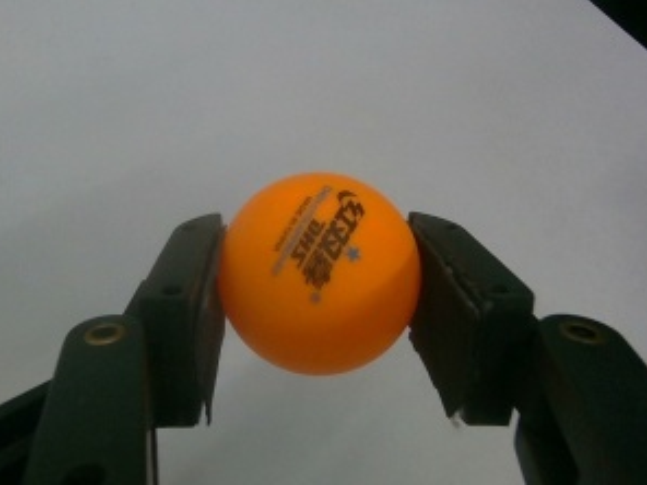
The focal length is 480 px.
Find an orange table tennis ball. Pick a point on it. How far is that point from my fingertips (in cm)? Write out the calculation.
Where the fingertips would meet: pixel (309, 254), depth ≈ 11.4 cm
Orange table tennis ball: pixel (318, 274), depth ≈ 7.9 cm
Forward = object depth − fingertip depth = 7.9 − 11.4 = -3.5 cm
Right of the fingertips ≈ -0.1 cm
Down from the fingertips ≈ 0.1 cm
Distance = √(forward² + right² + down²) = √((-3.5)² + (-0.1)² + 0.1²) = 3.5 cm
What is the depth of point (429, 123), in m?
0.292
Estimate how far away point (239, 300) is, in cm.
8.5
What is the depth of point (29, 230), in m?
0.191
